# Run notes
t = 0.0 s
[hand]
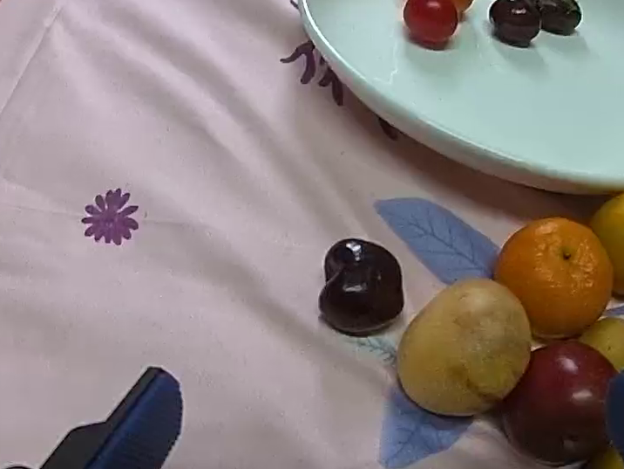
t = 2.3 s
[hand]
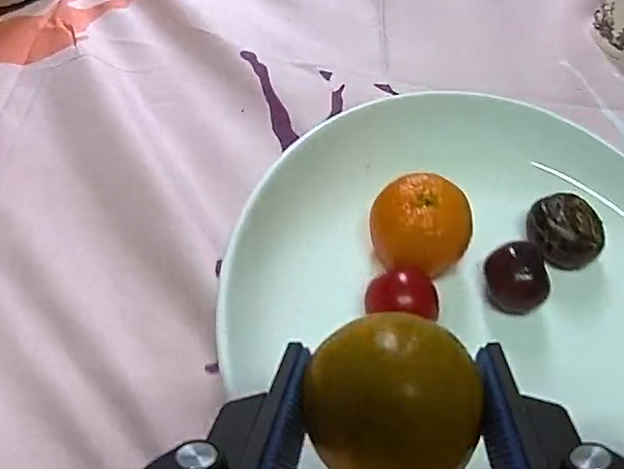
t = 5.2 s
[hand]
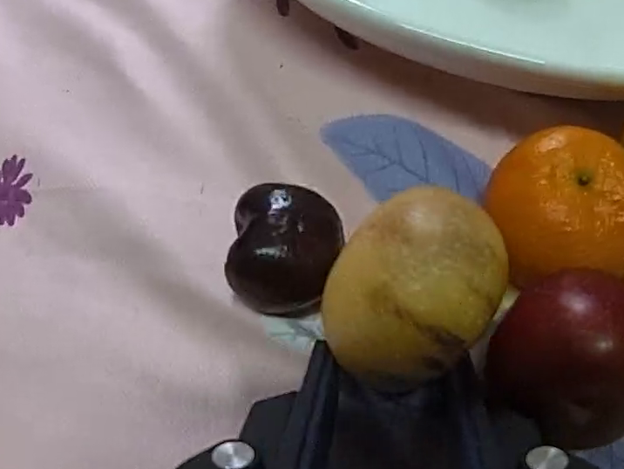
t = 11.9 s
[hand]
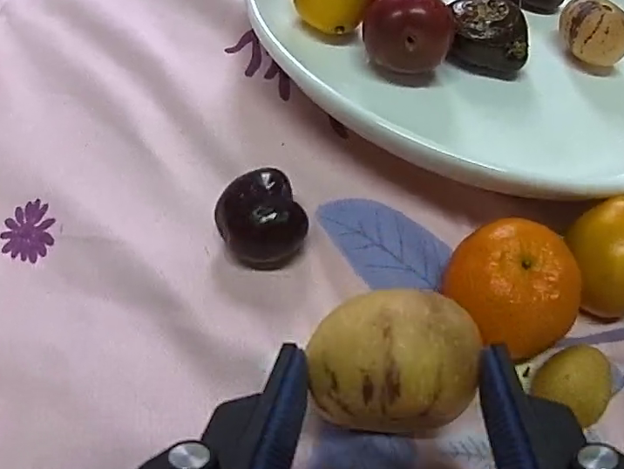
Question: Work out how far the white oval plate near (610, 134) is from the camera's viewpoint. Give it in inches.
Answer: 9.6

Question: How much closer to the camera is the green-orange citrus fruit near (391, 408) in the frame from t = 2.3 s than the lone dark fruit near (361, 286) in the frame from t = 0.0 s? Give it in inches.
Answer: 3.0

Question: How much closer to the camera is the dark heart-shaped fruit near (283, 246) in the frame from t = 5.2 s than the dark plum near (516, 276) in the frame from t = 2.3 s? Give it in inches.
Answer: 4.6

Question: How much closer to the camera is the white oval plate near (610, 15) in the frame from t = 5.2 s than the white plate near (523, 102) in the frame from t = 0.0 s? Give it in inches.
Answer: 3.1

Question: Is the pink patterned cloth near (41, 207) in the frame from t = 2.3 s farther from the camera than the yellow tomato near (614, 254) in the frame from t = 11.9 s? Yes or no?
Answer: Yes

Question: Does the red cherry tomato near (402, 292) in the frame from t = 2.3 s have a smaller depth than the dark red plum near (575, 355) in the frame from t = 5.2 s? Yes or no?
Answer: No

